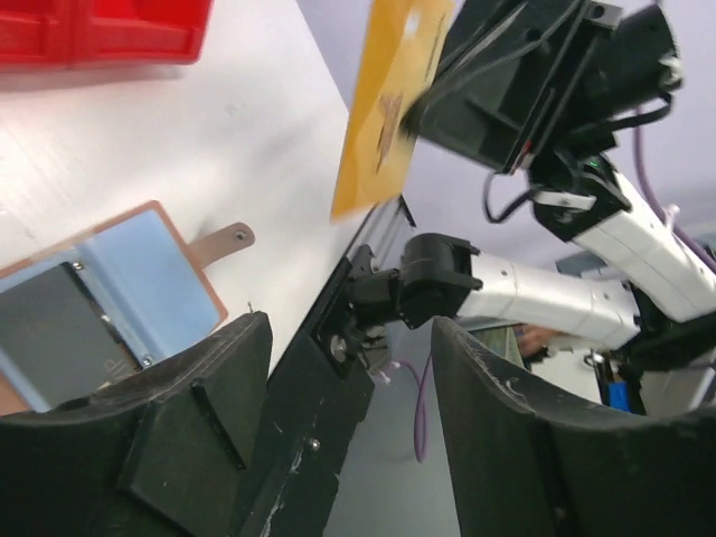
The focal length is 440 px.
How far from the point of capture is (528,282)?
0.458 meters

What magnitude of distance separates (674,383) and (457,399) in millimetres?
804

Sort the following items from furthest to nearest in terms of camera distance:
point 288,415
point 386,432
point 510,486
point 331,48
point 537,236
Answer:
point 537,236 → point 331,48 → point 386,432 → point 288,415 → point 510,486

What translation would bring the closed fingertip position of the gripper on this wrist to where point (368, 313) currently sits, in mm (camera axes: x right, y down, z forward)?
(11, 31, 355)

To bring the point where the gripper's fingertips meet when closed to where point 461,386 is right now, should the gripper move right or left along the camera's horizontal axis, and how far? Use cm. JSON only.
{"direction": "right", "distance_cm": 2.7}

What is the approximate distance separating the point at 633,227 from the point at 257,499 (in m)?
0.370

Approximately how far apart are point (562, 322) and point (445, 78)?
14.15 inches

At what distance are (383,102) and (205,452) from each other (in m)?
0.132

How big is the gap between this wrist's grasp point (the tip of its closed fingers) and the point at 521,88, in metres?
0.160

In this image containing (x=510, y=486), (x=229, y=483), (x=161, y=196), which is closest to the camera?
(x=510, y=486)

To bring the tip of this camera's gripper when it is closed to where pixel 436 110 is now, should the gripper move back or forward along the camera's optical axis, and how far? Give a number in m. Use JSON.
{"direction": "forward", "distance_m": 0.037}

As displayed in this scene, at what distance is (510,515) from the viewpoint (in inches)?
2.75

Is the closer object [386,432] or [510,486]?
[510,486]

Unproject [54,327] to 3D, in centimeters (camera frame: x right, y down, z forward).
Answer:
(-16.6, 2.9, 23.2)

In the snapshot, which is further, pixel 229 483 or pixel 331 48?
pixel 331 48

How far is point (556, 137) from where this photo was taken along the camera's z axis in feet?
0.994

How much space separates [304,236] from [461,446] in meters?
0.404

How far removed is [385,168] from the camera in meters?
0.186

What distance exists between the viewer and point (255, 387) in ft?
0.422

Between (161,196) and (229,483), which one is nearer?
(229,483)

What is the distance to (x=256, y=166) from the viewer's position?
438mm

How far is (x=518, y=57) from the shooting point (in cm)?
22.0

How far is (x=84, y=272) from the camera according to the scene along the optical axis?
253 mm

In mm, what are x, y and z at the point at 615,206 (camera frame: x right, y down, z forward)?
(195, -51, 334)

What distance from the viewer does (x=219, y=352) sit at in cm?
10.3

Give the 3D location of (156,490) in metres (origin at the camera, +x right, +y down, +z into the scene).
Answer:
(-0.033, 0.035, 0.069)

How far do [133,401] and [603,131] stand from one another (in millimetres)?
322
